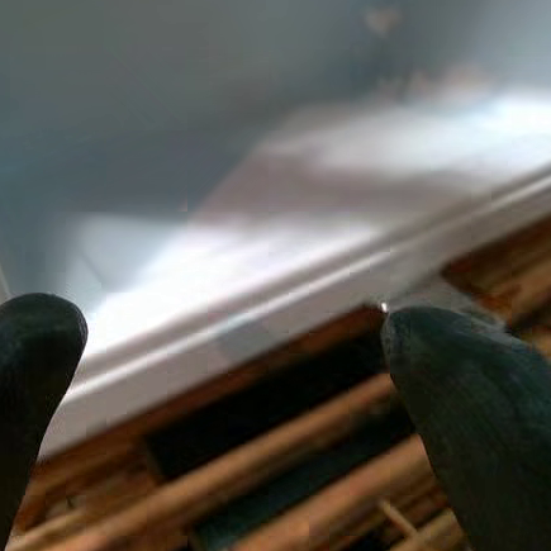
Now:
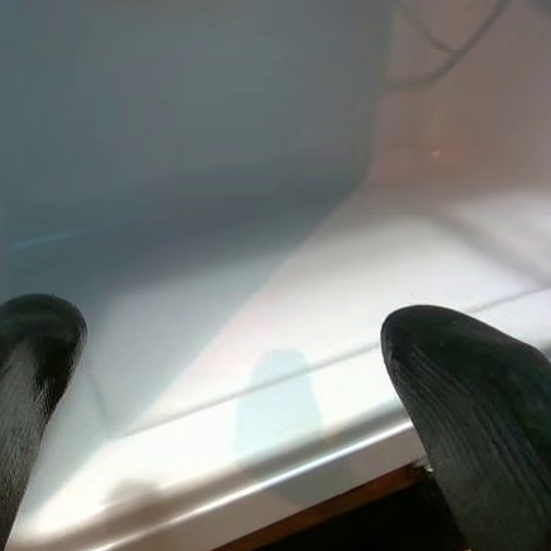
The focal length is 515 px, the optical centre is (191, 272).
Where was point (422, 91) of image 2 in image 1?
[353, 1]
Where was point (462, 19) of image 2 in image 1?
out of view
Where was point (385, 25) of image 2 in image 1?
out of view
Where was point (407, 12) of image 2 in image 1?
out of view
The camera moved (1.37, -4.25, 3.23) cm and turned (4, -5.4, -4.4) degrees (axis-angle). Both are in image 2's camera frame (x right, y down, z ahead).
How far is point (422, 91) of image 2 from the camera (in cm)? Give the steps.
Match in image 1: (353, 1)
Lens distortion: small
Without the rotation = (353, 1) rotated by (-4, 5.4, 4.4) degrees = (421, 51)
Parallax in y = 51 - 91 = -40 px
Pixels from centre = 51 - 272 = -221 px
Depth = (focal length * move down - pixels from centre * move ahead) / parallax = (515 * (-4.25) - (-221) * 3.23) / (-40) = (-2188.75 - (-713.83)) / (-40) = -1474.92 / (-40) = 36.9 cm
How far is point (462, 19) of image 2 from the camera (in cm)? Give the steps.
Match in image 1: out of view, so can't triangulate
Depth by eye ~ 34.0 cm
